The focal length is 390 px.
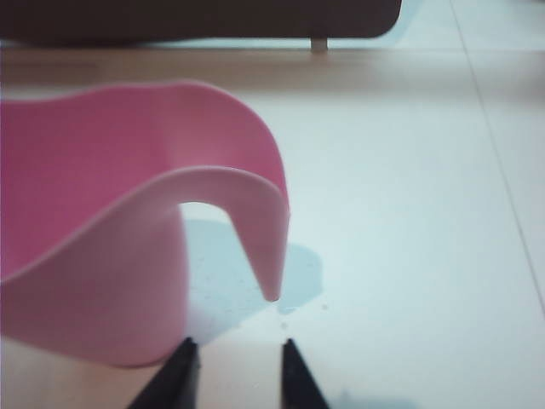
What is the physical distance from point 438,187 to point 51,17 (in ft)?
1.935

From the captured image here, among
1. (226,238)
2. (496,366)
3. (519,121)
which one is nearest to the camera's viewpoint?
(496,366)

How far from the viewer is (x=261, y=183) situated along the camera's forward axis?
0.167 meters

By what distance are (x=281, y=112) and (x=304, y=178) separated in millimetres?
117

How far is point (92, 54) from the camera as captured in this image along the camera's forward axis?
0.606m

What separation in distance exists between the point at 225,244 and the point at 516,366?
0.263 meters

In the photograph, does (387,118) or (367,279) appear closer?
(367,279)

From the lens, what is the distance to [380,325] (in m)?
0.323

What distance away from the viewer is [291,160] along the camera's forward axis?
445 millimetres

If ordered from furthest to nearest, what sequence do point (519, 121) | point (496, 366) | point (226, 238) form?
point (519, 121), point (226, 238), point (496, 366)

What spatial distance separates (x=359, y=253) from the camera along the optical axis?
0.366 m

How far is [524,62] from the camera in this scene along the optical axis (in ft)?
1.741

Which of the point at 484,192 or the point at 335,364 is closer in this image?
the point at 335,364

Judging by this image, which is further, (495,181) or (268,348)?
(495,181)

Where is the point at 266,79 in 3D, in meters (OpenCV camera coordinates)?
(-0.015, -0.173, 0.543)

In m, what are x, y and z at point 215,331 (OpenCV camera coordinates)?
(-0.053, 0.108, 0.329)

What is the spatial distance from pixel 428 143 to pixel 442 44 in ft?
0.697

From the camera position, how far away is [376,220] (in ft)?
1.269

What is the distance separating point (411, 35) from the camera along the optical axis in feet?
1.930

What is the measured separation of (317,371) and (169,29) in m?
0.505

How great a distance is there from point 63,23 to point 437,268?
612 millimetres

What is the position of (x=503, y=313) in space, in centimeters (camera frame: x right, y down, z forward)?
(18.8, 9.1, 32.3)

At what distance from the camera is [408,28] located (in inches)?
23.64
